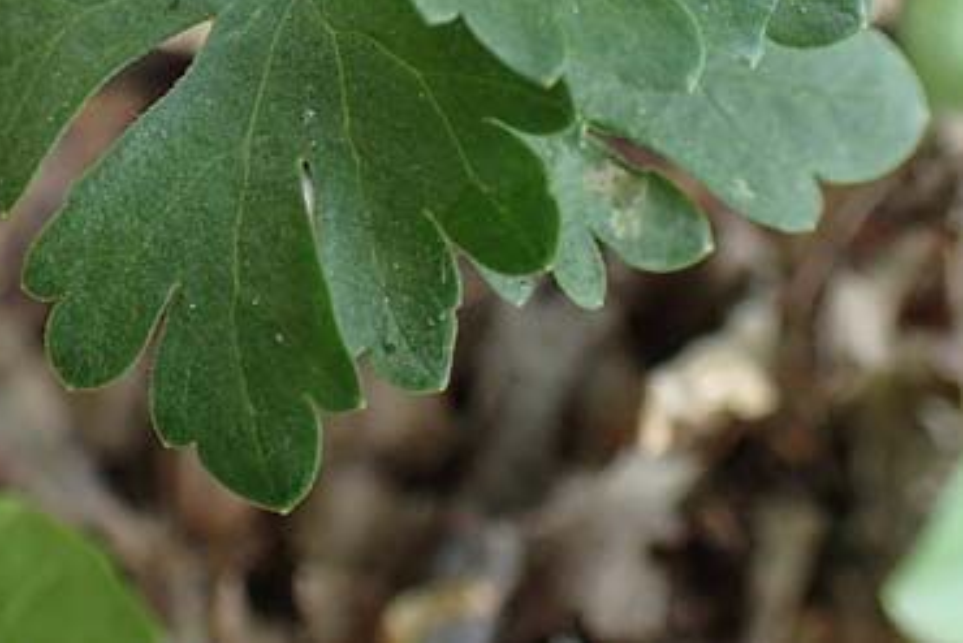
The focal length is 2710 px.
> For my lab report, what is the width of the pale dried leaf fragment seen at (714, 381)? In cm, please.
0.7 centimetres
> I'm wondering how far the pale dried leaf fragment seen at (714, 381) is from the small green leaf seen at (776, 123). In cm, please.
4.6 centimetres
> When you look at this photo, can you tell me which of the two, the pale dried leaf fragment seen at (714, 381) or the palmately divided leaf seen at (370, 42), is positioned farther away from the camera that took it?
the pale dried leaf fragment
